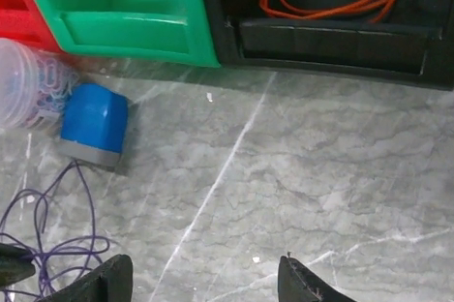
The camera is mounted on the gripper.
- If the hand keeps moving straight where it points, how far until the fingertips are level with the black plastic bin at (x=408, y=49) (cm)? Number only.
= 9.2
- Is the gripper's aim off the black plastic bin at (x=408, y=49) by no more than 3.9 centimetres? Answer yes or no.
= No.
- Left/right offset of the green plastic bin at (x=139, y=20) with respect to the end effector (cm)?
= 4.1 to the left
- How much approach distance remains between the fingertips and the green plastic bin at (x=139, y=20) (cm)? Number only.
= 15.5
